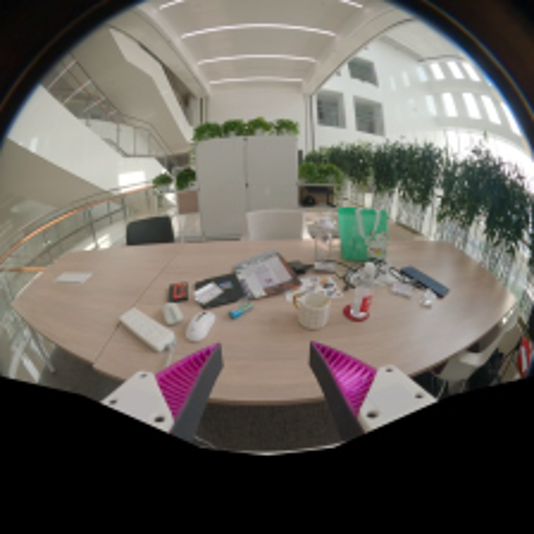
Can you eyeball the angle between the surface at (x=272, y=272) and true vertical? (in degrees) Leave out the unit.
75
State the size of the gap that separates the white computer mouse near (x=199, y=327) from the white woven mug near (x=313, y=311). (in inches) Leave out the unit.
9.5
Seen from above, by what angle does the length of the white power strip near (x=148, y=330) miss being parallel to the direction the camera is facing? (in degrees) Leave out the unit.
65
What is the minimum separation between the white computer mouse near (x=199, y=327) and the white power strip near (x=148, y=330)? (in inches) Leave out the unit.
1.4
